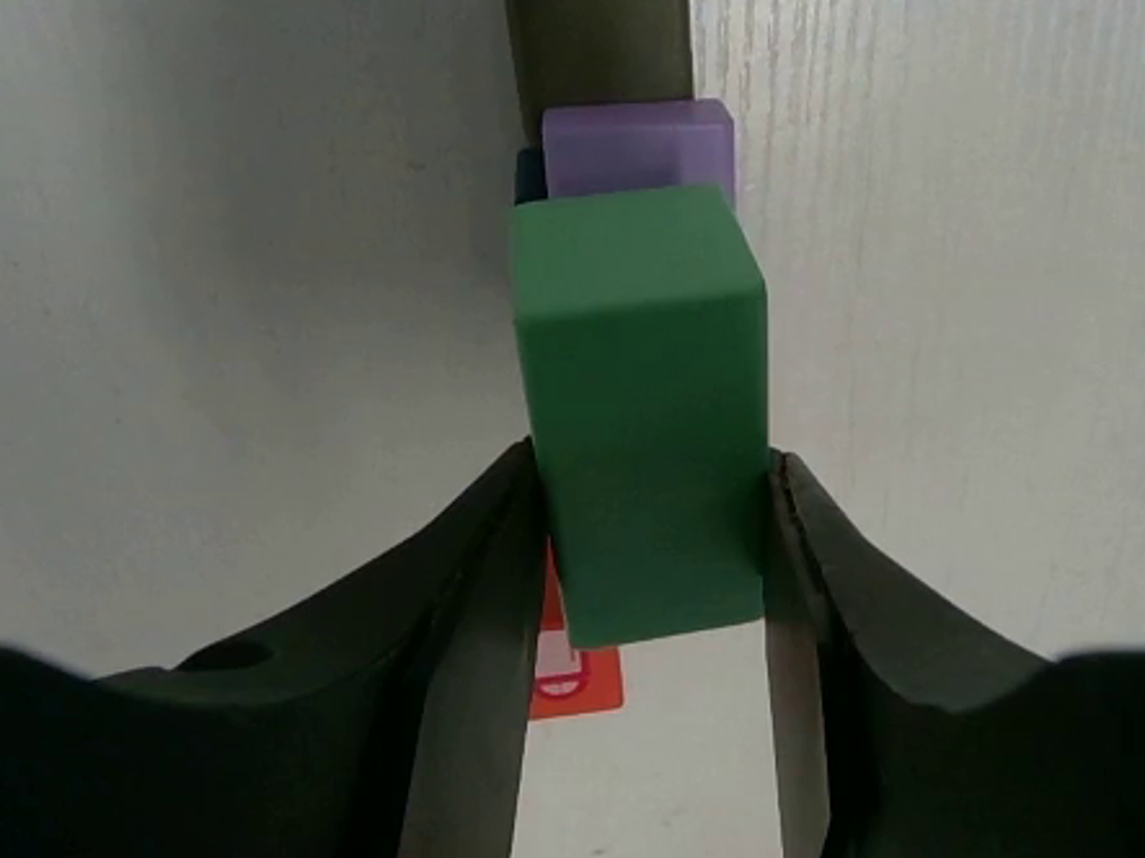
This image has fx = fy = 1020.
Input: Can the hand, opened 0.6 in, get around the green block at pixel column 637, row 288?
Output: No
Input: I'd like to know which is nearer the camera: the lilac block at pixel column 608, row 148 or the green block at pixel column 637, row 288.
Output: green block
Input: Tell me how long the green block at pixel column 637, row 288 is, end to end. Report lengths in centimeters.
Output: 6.5
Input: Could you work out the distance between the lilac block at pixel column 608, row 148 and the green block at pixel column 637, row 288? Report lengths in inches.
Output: 1.7
